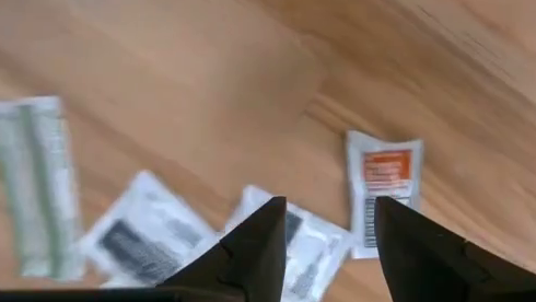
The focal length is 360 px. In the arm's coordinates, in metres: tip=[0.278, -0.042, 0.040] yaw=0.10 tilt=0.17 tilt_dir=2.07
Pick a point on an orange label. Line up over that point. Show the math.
Orange label: at (385, 183)
Spot straight below the gripper: (331, 168)
Offset right in the image ≈ 0.024 m
Offset up in the image ≈ -0.006 m
Image right, in the arm's axes = (cos(yaw), sin(yaw)) = (cos(0.10), sin(0.10)) = (0.995, 0.100)
Image up, in the arm's axes = (-sin(yaw), cos(yaw)) = (-0.100, 0.995)
Move = offset right × image right + offset up × image up = 0.024 × (0.995, 0.100) + (-0.006) × (-0.100, 0.995) = (0.024, -0.004) m
Target = tip + move = (0.278, -0.042) + (0.024, -0.004) = (0.302, -0.046) m
Length of the move = √(0.024² + (-0.004)²) = 0.024 m
Already lined up (within 0.02 m)? 0.024 ≥ 0.02, so no
